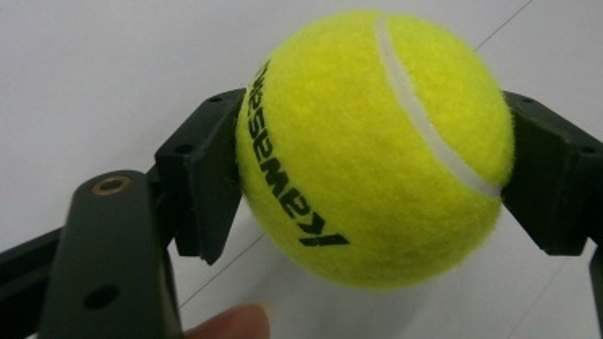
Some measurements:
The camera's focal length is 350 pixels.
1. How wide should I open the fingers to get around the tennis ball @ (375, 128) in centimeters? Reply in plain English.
Probably around 6.7 centimeters.
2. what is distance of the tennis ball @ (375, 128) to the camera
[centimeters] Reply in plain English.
Somewhere near 6.9 centimeters.
